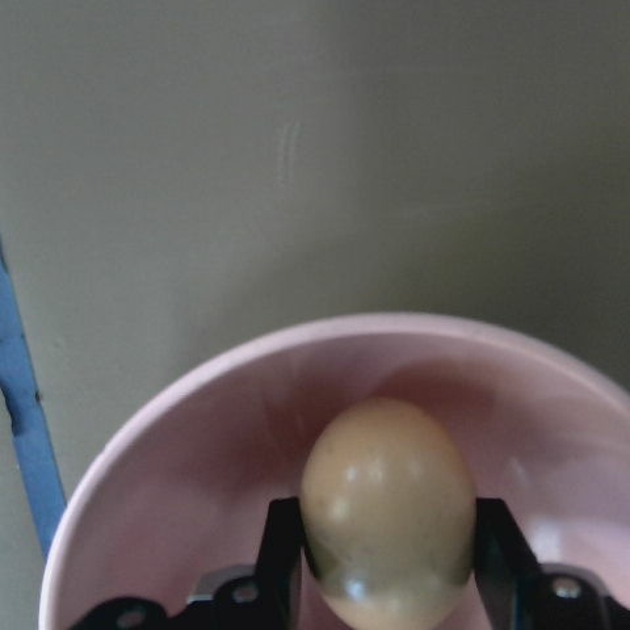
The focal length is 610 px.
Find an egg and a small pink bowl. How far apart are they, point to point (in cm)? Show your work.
Egg: pixel (386, 498), depth ≈ 13.2 cm
Small pink bowl: pixel (605, 498), depth ≈ 13.6 cm
Difference in the image plane ≈ 5.0 cm
Depth difference = 13.6 − 13.2 = 0.4 cm
Straight-line distance = √(difference in the image plane² + depth difference²) = √(5.0² + 0.4²) = 5.0 cm
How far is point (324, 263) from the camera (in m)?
0.157
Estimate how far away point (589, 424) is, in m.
0.128
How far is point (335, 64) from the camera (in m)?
0.149
